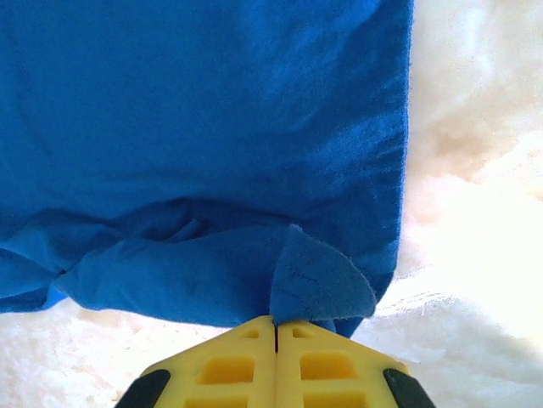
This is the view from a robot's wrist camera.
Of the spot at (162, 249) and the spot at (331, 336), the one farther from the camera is the spot at (162, 249).
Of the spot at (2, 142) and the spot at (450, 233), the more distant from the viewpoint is the spot at (2, 142).
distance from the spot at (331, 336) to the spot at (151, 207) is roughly 168 millimeters
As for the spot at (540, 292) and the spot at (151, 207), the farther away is the spot at (151, 207).
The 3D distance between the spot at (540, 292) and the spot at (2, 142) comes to 352 millimeters.
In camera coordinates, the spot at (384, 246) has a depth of 165 millimeters.
